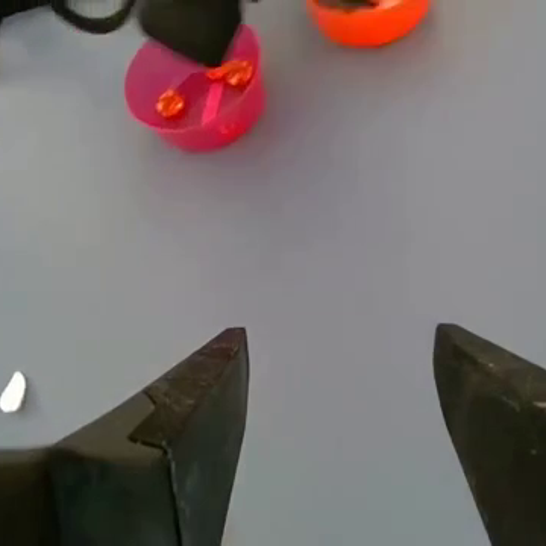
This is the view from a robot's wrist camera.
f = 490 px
Scanning the photo from its right edge to its left, does the centre come after or before the orange bead @ [170, 105]? -> before
Would turning the camera left reduce the error in centring the orange bead @ [170, 105]? -> yes
